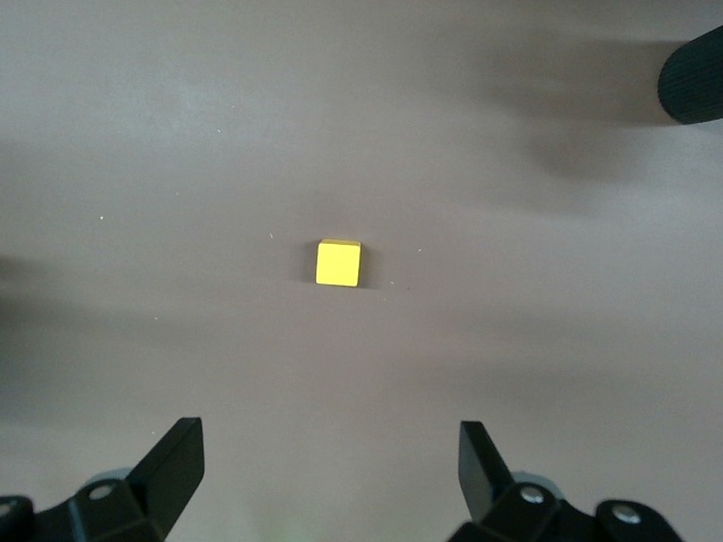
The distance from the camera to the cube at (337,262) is 0.521 meters.
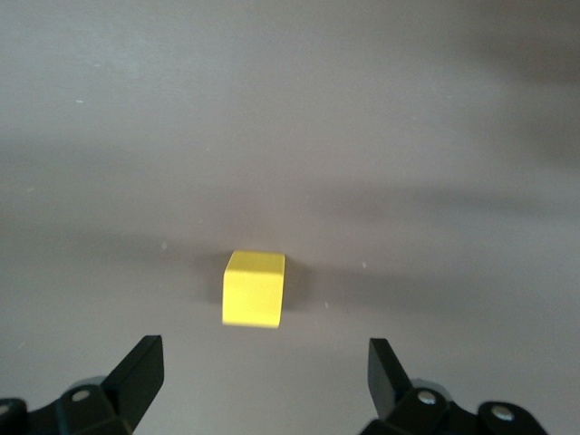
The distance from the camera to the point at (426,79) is 0.293 meters.
